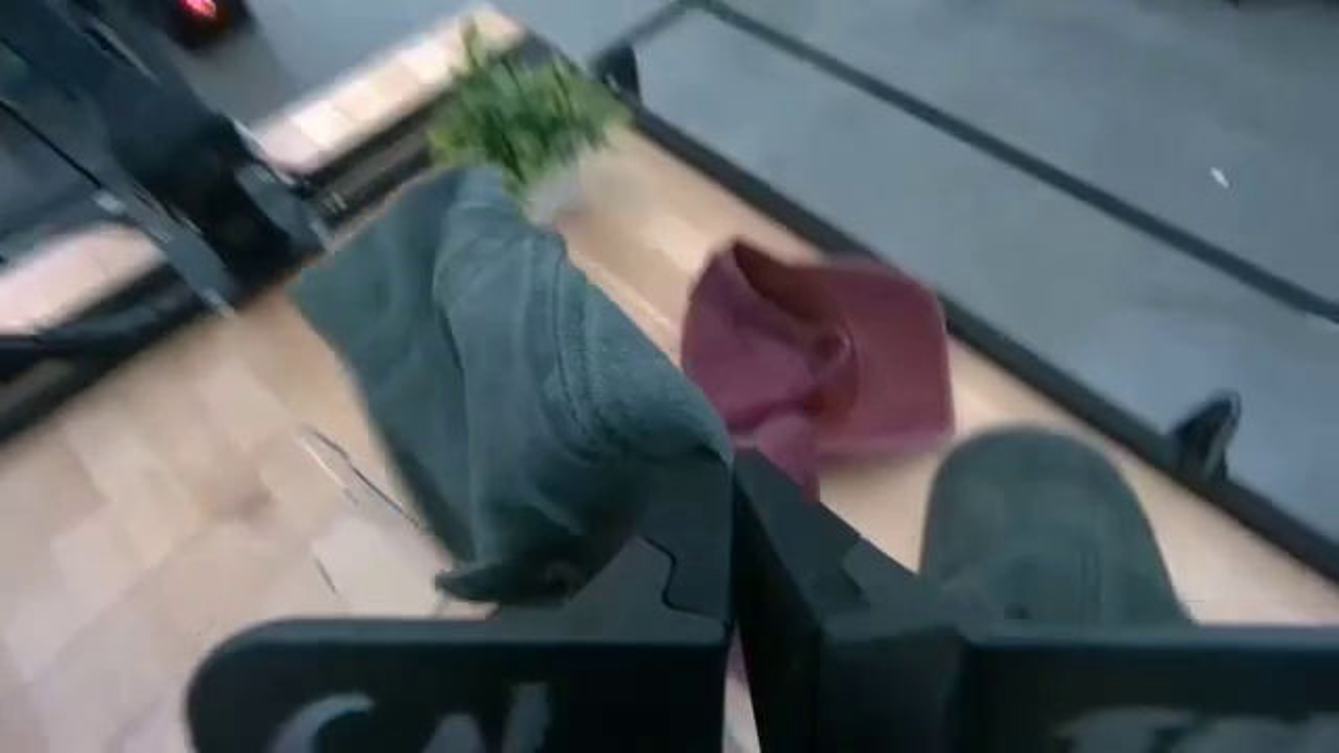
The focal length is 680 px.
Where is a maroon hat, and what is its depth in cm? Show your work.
Position in the image: (816, 341)
Endpoints: (682, 350), (951, 394)
Apparent size = √((951 − 682)² + (394 − 350)²) = 273 px
Real size ≈ 21.6 cm
Distance from the camera = focal length × real size ÷ apparent size = 680 × 21.6 ÷ 273 = 53.8 cm
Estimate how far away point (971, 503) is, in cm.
47.0
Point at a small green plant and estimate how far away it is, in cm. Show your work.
Position in the image: (528, 113)
Endpoints: (452, 96), (592, 146)
Apparent size = √((592 − 452)² + (146 − 96)²) = 149 px
Real size ≈ 12.1 cm
Distance from the camera = focal length × real size ÷ apparent size = 680 × 12.1 ÷ 149 = 55.2 cm
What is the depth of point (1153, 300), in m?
1.569
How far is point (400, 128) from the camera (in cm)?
71.1
